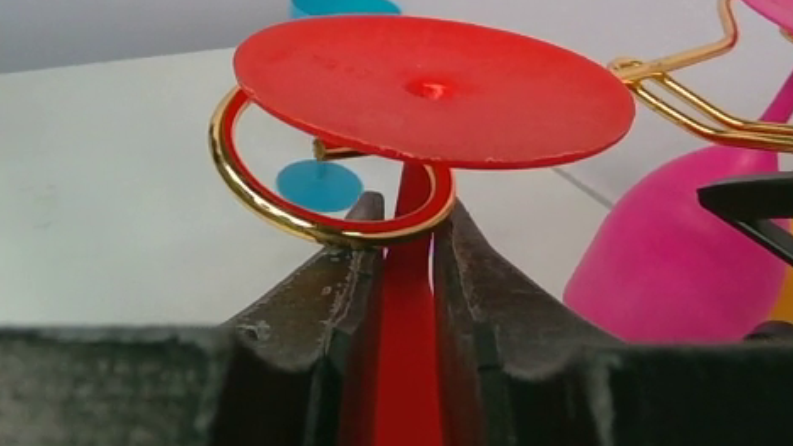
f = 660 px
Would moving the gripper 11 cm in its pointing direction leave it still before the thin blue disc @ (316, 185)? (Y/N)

Y

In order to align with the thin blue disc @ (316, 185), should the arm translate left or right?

The thin blue disc @ (316, 185) lies to the gripper's left.

